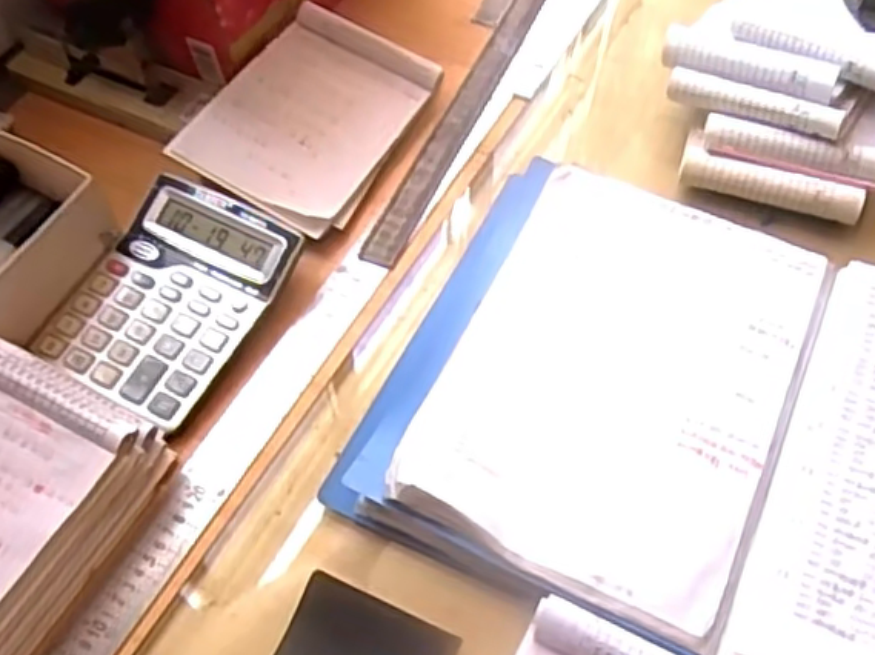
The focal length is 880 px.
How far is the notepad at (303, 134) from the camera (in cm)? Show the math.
Endpoints: (364, 27), (246, 201)
Real size ≈ 16.8 cm
Size in pixels = √((364 - 246)² + (201 - 27)²) = 210 px
Depth = focal length · real size / size in pixels = 880 · 16.8 / 210 = 70.4 cm
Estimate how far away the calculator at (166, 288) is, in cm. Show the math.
Endpoints: (244, 202), (101, 394)
Real size ≈ 17.1 cm
Size in pixels = √((244 - 101)² + (394 - 202)²) = 239 px
Depth = focal length · real size / size in pixels = 880 · 17.1 / 239 = 63.0 cm
